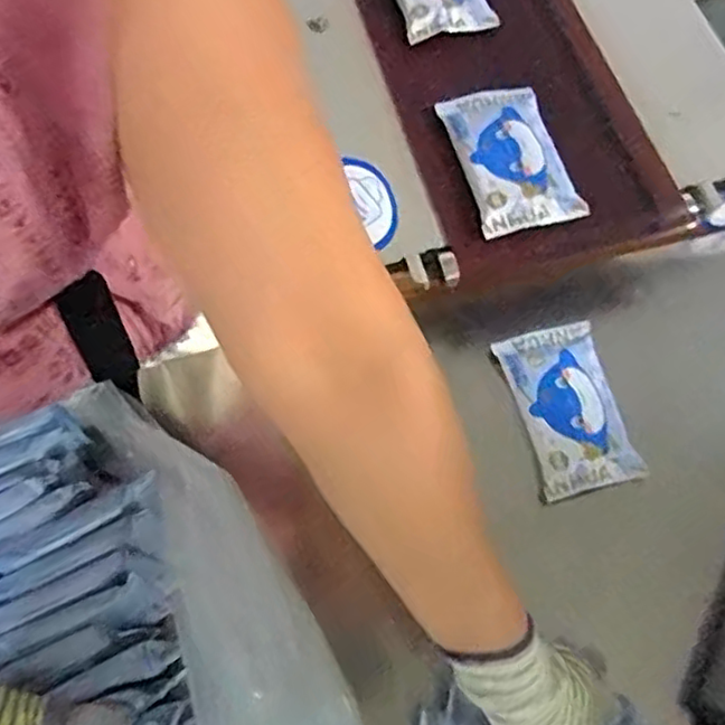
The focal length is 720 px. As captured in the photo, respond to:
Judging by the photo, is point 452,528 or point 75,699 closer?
point 452,528

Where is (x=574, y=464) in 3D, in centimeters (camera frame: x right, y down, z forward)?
(16.8, 8.1, 57.0)

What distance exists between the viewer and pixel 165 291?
489mm

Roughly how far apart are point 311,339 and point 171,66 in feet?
0.38

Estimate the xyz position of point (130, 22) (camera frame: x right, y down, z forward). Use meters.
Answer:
(-0.068, -0.100, 0.211)

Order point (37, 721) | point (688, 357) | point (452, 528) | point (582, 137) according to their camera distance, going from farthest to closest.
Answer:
point (688, 357) → point (582, 137) → point (37, 721) → point (452, 528)

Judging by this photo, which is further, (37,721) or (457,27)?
(457,27)

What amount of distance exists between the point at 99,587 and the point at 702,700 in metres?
0.43

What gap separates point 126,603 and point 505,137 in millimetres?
461

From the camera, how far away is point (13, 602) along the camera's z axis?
479 millimetres

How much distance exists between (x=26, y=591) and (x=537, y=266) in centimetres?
47.0

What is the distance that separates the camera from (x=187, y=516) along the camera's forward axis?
19.57 inches

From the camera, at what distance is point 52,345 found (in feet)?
1.47

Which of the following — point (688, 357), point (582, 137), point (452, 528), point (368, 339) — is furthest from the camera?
point (688, 357)

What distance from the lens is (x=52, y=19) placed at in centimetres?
20.3

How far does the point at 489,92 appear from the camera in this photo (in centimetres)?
62.6

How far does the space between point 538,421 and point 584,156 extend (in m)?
0.23

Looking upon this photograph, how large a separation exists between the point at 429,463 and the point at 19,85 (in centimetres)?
22.2

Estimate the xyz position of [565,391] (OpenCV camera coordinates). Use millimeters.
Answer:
(168, 24, 594)

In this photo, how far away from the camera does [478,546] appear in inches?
14.04

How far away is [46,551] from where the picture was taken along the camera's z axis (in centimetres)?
49.6

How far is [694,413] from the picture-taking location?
2.234 feet

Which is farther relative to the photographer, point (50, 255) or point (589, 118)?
point (589, 118)
